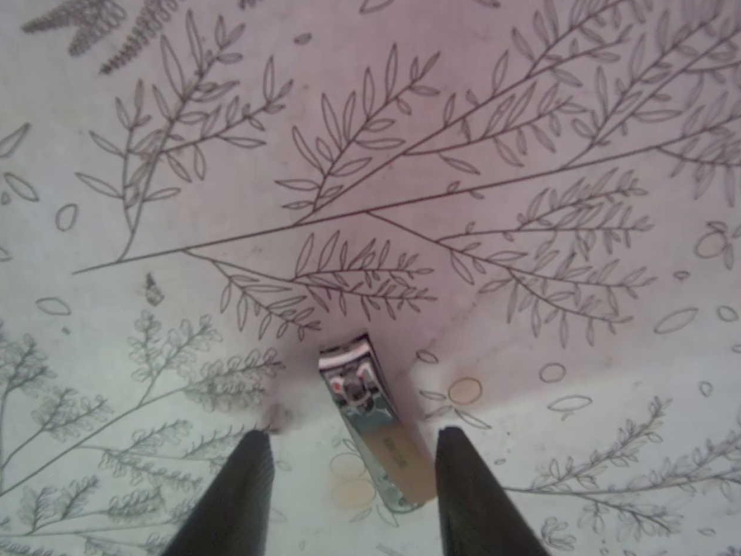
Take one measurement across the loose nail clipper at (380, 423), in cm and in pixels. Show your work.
True size ≈ 1.3 cm
Endpoints: (352, 437), (398, 415)
Apparent size = sqrt((398 - 352)^2 + (437 - 415)^2) = 51 px
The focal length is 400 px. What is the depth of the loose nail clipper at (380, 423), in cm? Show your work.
Distance from the camera = focal length * true size / apparent size = 400 * 1.3 / 51 = 10.2 cm
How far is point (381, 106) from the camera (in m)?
0.080
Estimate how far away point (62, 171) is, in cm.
8.1
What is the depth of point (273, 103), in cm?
7.9
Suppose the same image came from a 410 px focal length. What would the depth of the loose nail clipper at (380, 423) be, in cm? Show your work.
Distance from the camera = focal length * true size / apparent size = 410 * 1.3 / 51 = 10.5 cm
